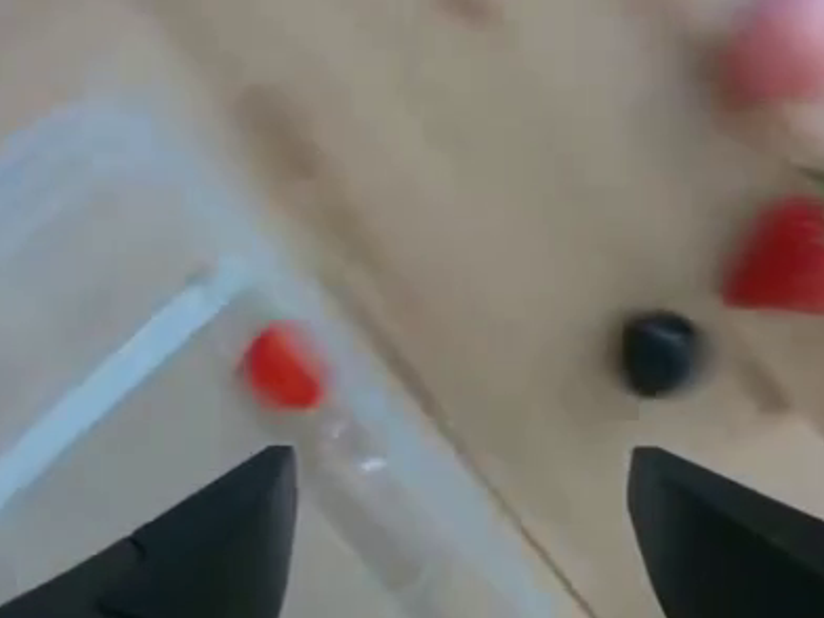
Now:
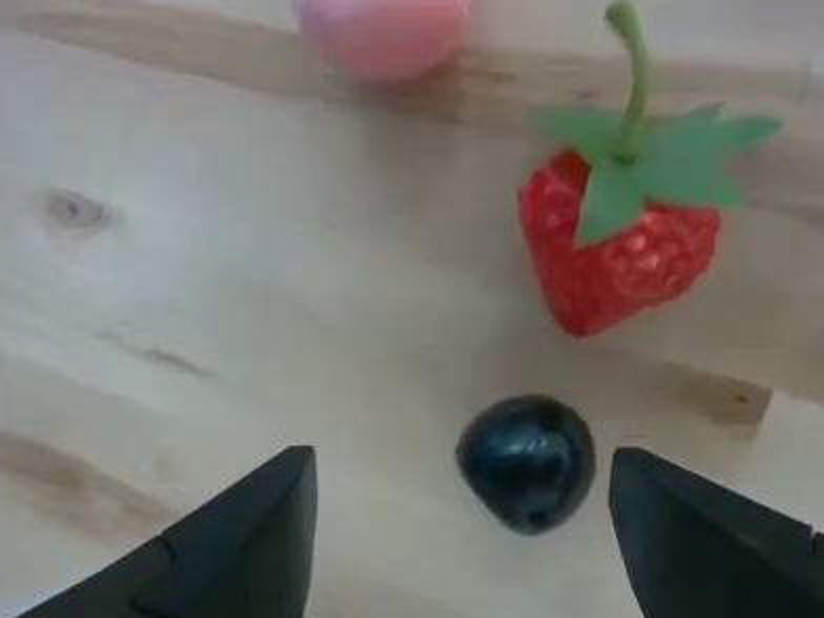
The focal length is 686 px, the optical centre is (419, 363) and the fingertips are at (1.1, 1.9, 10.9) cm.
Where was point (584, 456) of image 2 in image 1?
[693, 371]
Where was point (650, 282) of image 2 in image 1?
out of view
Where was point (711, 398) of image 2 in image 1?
[764, 391]
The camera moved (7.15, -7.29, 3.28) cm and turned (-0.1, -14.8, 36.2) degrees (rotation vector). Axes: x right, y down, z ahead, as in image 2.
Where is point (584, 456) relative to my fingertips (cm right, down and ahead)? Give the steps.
Same point in image 1: (693, 371)
Lens distortion: small
With the camera's turn undone = (693, 371) rotated by (0.1, 14.8, -36.2) degrees = (856, 124)
Parallax in y = 124 - 456 = -332 px
Pixels from centre = 124 - 363 = -239 px
Depth = (focal length × move down - pixels from centre × move ahead) / parallax = (686 × (-7.29) - (-239) × 3.28) / (-332) = (-5000.94 - (-783.92)) / (-332) = -4217.02 / (-332) = 12.7 cm
Right of the camera = (x - centre x) × depth / focal length = (584 - 419) × 12.7 / 686 = 3.1 cm
Down from the camera = (y - centre y) × depth / focal length = (456 - 363) × 12.7 / 686 = 1.7 cm
Offset = (right, down, depth) - fingertips = (3.1, 1.7, 12.7) - (1.1, 1.9, 10.9) = (2.0, -0.2, 1.8) cm
Between the fingers? no
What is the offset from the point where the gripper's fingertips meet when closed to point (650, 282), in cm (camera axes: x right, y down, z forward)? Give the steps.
Same point in image 1: out of view, so can't triangulate
Depth by eye ≈ 10.4 cm
Right of the camera = (x - centre x) × depth / focal length = (650 - 419) × 10.4 / 686 = 3.5 cm
Down from the camera = (y - centre y) × depth / focal length = (282 - 363) × 10.4 / 686 = -1.2 cm
Offset = (right, down, depth) - fingertips = (3.5, -1.2, 10.4) - (1.1, 1.9, 10.9) = (2.4, -3.1, -0.5) cm
Between the fingers? no
